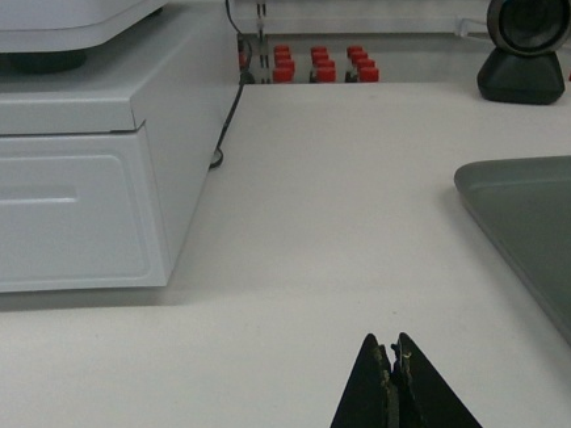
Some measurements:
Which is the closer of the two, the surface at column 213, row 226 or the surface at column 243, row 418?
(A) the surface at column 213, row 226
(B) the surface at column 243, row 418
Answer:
(B) the surface at column 243, row 418
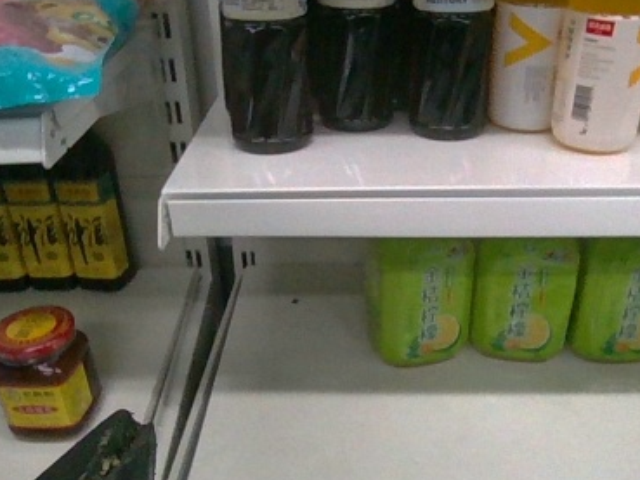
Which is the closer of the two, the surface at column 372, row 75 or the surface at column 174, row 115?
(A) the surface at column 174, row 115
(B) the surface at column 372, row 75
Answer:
(B) the surface at column 372, row 75
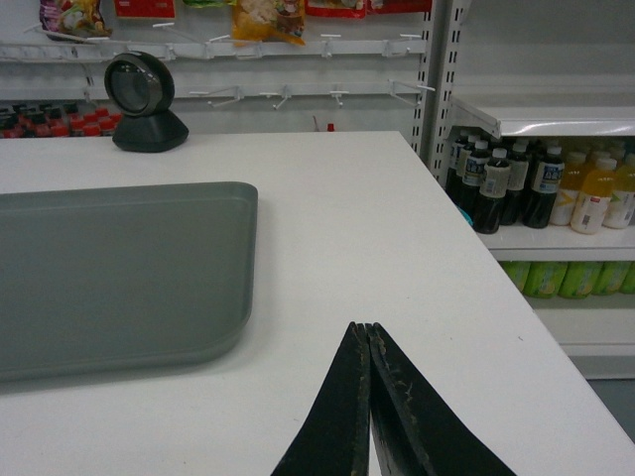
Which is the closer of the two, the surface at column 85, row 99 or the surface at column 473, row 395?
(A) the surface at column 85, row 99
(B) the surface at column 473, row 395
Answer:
(B) the surface at column 473, row 395
